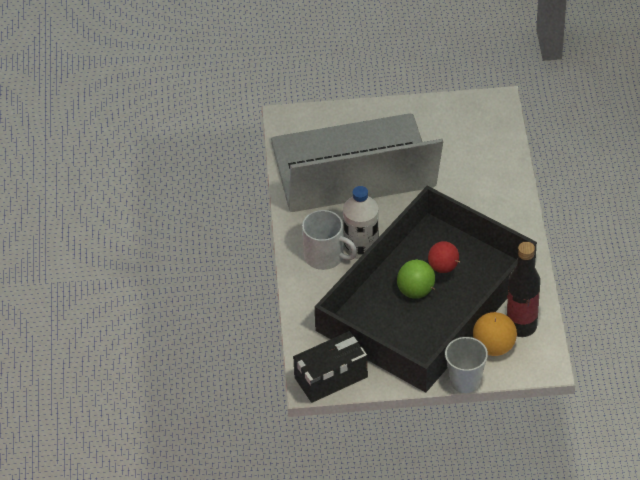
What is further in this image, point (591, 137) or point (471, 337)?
point (591, 137)

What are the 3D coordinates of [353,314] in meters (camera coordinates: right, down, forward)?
(0.065, 0.145, 4.338)

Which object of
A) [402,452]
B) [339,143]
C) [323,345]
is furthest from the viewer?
[402,452]

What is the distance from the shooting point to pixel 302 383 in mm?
4208

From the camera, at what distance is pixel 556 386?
4216mm

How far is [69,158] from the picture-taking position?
5.671 meters

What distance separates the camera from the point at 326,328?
428.6cm

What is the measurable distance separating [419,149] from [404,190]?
0.564 feet

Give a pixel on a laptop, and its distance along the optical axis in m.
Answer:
[357, 168], 4.401 m

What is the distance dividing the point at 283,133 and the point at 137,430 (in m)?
0.869

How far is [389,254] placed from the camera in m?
4.433

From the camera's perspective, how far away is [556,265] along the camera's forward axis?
5395mm

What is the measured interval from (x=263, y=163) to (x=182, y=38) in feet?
1.671

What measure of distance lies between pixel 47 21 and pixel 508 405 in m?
1.750

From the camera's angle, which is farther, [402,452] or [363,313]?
[402,452]

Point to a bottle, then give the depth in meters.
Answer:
(360, 221), 4.346 meters

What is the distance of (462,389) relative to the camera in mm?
4200

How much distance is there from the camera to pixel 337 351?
13.764 ft

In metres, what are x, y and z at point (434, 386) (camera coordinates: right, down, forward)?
(0.217, 0.278, 4.223)
